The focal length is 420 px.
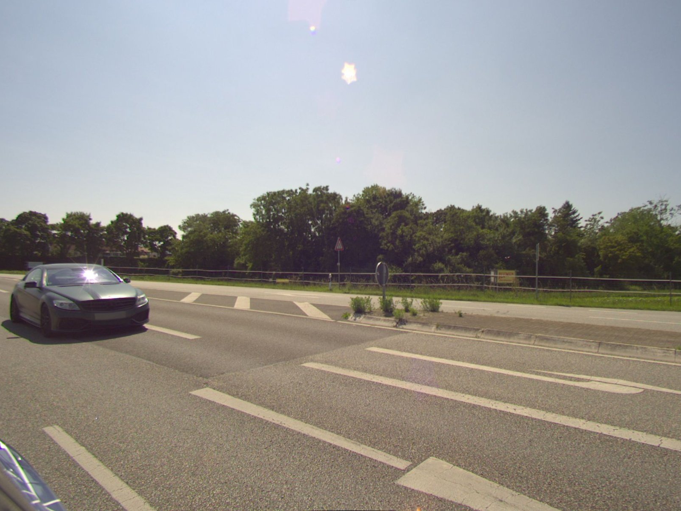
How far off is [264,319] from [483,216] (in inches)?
2553

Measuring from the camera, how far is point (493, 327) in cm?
837

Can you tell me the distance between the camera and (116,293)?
1045cm

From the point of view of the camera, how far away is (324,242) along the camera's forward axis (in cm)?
6720

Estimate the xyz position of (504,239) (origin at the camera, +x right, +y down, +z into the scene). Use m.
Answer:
(22.80, -2.25, 58.25)

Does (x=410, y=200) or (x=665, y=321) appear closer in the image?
(x=665, y=321)

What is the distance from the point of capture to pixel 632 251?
213ft

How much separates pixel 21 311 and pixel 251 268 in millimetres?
67246

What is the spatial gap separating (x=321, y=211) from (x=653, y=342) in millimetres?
59553

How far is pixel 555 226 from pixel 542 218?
4240mm

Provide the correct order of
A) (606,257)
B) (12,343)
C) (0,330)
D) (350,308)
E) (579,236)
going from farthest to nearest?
(579,236)
(606,257)
(350,308)
(0,330)
(12,343)

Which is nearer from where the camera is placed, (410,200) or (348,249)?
(348,249)

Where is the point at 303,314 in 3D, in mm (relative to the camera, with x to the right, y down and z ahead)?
(-986, 1561, 11506)

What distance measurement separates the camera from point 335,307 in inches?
543

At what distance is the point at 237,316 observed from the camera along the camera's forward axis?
11269 mm

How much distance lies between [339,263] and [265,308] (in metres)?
50.3

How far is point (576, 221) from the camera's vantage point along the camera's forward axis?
73853mm

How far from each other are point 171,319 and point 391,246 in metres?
46.9

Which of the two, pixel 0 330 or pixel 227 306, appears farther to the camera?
pixel 227 306

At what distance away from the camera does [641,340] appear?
6.72 metres

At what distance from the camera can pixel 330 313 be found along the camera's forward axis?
11893mm

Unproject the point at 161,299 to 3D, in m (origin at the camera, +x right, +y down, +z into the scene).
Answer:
(-7.14, 1.69, 17.16)

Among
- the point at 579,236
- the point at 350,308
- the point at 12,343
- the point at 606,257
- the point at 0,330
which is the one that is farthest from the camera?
the point at 579,236
